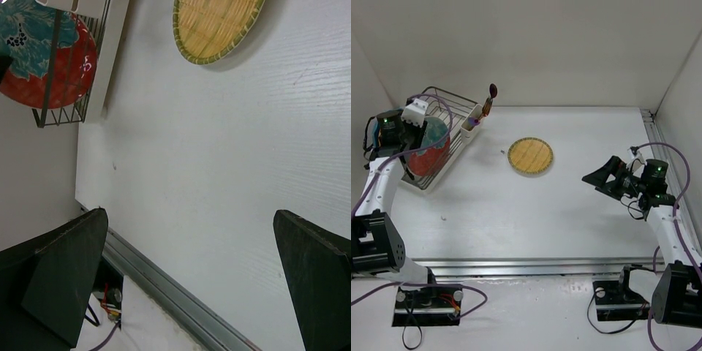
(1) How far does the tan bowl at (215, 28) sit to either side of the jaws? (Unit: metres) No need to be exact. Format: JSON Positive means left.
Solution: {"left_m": -0.03}
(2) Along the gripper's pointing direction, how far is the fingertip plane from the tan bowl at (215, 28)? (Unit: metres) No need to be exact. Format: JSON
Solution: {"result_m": 0.29}
